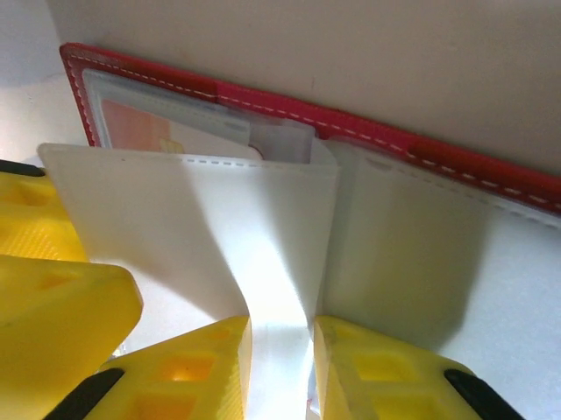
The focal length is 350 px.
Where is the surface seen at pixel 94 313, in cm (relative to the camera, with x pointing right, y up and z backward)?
(-3.6, -2.0, -6.6)

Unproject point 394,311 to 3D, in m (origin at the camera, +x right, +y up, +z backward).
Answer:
(0.025, -0.022, -0.074)

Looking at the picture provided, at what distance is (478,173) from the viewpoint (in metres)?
0.05

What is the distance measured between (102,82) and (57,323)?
0.201 ft

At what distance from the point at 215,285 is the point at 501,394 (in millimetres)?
65

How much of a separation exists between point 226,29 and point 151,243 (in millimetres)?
50

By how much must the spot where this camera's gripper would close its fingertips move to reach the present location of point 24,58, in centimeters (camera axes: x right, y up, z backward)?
(-9.5, 9.0, -3.1)

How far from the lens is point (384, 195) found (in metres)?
0.06

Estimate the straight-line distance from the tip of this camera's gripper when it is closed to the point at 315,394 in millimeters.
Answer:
30

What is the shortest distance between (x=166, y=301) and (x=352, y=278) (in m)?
0.05

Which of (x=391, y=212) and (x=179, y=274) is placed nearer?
(x=391, y=212)

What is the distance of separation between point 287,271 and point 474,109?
0.163ft

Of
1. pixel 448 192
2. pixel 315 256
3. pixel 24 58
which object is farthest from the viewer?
pixel 24 58

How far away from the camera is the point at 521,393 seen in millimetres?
65

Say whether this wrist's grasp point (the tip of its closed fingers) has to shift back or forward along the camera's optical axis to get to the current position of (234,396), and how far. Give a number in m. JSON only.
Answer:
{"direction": "back", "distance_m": 0.026}

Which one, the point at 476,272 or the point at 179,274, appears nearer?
the point at 476,272

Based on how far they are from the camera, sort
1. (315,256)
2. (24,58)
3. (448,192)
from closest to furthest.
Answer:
1. (448,192)
2. (315,256)
3. (24,58)

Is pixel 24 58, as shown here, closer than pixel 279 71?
No

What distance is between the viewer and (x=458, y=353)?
0.07 m

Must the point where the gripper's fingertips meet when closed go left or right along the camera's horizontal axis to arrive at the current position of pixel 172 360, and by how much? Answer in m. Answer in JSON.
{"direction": "left", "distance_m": 0.023}

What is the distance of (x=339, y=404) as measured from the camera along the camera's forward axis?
60 millimetres

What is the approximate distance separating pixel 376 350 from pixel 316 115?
0.160 ft

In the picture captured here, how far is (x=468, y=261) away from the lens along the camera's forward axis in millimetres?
60

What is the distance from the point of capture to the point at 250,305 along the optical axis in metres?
0.09

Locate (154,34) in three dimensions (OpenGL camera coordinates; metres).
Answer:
(-0.029, 0.041, -0.080)

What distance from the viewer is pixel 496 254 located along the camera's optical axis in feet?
0.19

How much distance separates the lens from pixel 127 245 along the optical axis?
82 millimetres
